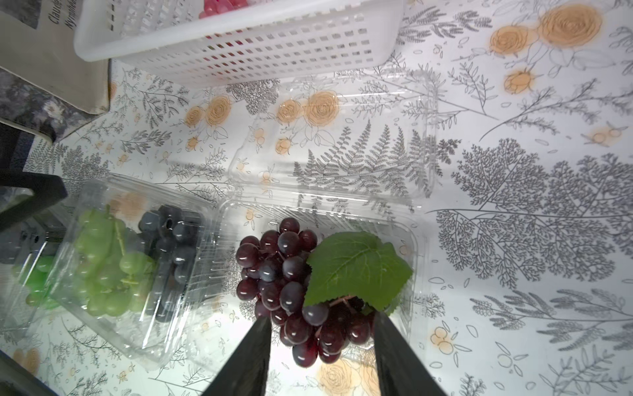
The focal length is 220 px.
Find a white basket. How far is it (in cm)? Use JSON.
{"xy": [273, 44], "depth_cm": 19.2}
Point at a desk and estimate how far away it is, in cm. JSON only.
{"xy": [513, 205], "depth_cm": 17.0}
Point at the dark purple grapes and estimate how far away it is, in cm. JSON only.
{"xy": [284, 273], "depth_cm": 15.8}
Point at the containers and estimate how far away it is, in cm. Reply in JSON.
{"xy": [342, 207], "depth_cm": 21.3}
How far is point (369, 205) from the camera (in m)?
0.20
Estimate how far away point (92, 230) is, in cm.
21.5
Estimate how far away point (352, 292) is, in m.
0.13
